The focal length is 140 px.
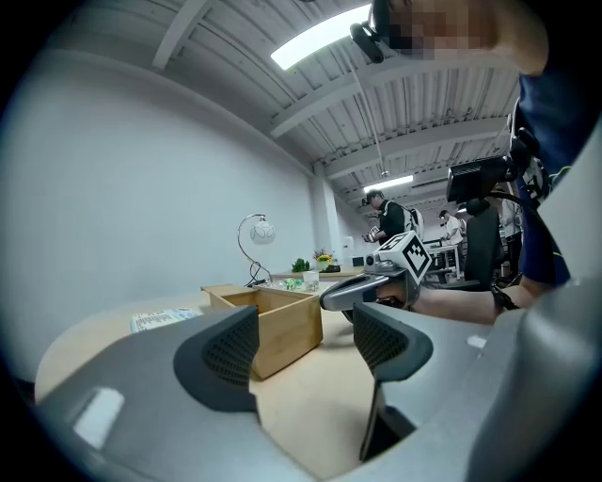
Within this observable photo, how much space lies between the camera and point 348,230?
155.94 inches

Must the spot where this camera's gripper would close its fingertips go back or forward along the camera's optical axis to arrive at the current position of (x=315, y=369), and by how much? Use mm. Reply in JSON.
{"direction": "forward", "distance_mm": 30}

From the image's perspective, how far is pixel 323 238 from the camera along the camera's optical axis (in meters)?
2.609

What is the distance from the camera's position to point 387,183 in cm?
287.4

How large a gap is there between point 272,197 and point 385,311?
1919 mm

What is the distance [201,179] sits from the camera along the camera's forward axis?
3.605 feet

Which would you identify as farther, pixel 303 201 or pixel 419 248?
pixel 303 201

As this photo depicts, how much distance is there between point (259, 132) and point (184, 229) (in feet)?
5.158

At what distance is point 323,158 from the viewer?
283.4cm

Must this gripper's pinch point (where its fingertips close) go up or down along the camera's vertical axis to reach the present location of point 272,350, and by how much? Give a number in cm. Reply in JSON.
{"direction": "down", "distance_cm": 8.0}

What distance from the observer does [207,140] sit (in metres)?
1.138

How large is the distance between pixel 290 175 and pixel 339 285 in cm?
233.2

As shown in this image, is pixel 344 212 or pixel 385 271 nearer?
pixel 385 271

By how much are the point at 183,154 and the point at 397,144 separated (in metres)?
3.238

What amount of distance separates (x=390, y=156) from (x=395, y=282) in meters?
3.065

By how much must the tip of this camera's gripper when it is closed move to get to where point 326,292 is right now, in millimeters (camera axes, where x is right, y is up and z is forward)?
(27, -29, 96)

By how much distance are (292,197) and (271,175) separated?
484 millimetres

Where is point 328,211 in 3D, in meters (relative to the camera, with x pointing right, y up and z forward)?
(0.485, 0.513, 2.672)

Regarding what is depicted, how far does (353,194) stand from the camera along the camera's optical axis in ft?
13.760

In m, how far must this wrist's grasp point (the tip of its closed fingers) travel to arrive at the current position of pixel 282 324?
0.080

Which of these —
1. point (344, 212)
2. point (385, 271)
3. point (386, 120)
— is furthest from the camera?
point (344, 212)

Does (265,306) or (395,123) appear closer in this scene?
(265,306)

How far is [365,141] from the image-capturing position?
233.2 cm

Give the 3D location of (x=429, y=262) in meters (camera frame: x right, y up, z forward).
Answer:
(0.212, -0.041, 0.192)

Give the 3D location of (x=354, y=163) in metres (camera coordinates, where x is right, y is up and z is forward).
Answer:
(1.027, 1.516, 2.600)

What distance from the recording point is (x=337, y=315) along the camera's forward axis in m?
0.304

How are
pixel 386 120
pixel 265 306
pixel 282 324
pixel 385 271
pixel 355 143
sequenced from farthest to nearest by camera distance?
1. pixel 355 143
2. pixel 386 120
3. pixel 265 306
4. pixel 385 271
5. pixel 282 324
